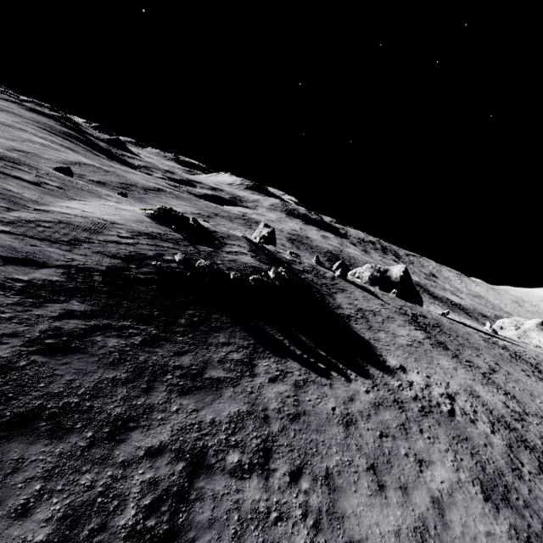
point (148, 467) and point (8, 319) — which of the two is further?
point (8, 319)

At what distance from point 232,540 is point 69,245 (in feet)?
47.6

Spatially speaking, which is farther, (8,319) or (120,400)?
(8,319)

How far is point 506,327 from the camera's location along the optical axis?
230 ft

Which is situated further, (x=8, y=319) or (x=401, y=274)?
(x=401, y=274)

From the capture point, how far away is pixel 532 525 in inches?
386

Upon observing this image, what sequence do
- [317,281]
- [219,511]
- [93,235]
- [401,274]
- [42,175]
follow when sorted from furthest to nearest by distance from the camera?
[401,274]
[317,281]
[42,175]
[93,235]
[219,511]

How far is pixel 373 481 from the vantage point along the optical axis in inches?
352

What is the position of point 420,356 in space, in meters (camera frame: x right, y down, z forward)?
(12.19, 6.98, 22.22)

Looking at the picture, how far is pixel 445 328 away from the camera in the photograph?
3597 cm

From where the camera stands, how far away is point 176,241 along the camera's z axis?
19812 millimetres

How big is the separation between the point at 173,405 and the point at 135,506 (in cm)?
282

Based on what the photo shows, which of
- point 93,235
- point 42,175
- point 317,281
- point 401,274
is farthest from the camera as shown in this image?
point 401,274

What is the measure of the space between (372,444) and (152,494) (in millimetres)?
8244

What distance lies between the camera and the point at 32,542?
4.52 meters

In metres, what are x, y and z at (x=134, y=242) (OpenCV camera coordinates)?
(-8.67, -1.85, 17.17)

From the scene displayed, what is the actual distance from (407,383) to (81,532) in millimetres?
16925

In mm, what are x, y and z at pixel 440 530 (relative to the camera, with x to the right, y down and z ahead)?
(5124, 7846, 8219)

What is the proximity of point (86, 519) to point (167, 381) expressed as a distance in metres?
4.18

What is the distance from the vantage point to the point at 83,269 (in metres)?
12.7

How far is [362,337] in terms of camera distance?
21.1 m

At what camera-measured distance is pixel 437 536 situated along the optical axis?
7992mm

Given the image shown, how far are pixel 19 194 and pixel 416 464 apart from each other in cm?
2471
